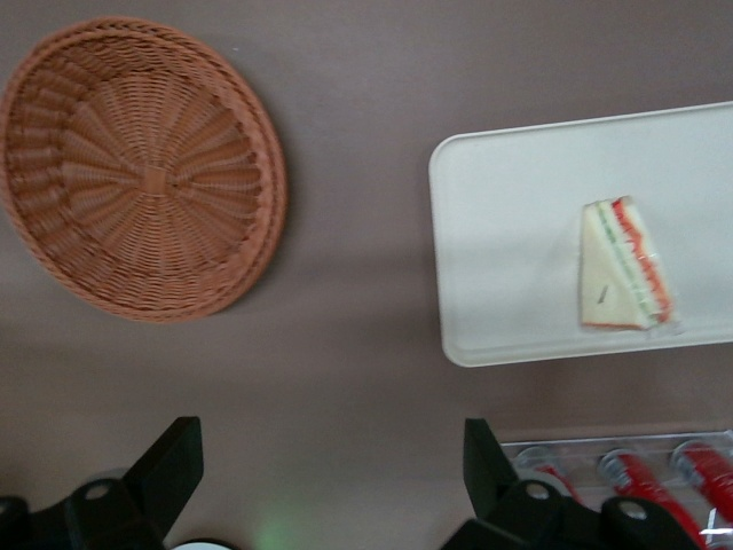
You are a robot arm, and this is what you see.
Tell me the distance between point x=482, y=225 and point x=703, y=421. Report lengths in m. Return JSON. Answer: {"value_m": 0.383}
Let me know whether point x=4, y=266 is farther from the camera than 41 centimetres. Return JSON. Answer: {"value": true}
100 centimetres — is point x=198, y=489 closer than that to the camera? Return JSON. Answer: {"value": true}
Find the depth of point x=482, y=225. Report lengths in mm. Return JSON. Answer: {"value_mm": 492}
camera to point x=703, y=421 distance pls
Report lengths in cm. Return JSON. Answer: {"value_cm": 55.4}
